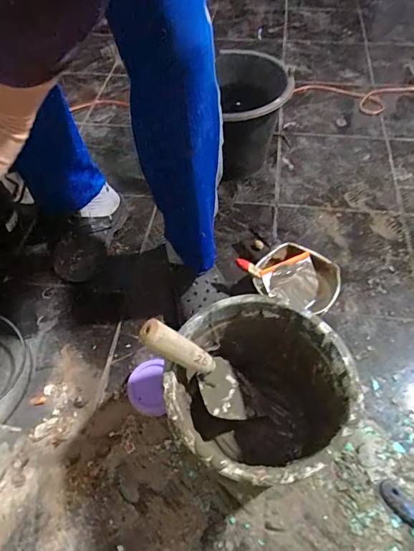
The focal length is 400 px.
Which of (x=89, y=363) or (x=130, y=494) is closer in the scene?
(x=130, y=494)

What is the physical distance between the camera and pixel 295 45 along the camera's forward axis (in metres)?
1.525

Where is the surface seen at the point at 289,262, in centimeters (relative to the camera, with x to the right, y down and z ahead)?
(17.0, -2.7, 83.0)

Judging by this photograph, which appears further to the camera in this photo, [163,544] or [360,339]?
[360,339]

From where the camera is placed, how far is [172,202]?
0.661 meters

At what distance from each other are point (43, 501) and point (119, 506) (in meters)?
0.122

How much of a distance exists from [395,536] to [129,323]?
568 millimetres

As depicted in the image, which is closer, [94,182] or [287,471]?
[287,471]

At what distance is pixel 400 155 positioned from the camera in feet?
3.514

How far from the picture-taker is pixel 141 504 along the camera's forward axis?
636mm

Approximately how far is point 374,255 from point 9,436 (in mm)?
832

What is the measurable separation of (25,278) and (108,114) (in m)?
0.665

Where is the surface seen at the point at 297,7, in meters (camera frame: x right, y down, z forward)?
(0.389, -1.150, 1.718)

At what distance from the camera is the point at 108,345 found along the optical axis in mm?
798

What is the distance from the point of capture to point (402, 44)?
5.017 feet

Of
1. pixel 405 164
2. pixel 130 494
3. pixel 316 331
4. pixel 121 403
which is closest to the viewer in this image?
pixel 316 331

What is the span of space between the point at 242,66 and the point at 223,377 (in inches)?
30.71

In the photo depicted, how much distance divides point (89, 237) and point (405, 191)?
0.794m

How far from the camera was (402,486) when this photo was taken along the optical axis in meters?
0.626

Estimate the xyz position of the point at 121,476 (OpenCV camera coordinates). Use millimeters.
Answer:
(-141, 331, 658)

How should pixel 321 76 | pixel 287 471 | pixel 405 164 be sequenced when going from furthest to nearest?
pixel 321 76, pixel 405 164, pixel 287 471

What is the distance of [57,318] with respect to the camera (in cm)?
84.1

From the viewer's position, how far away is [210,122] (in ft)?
1.829
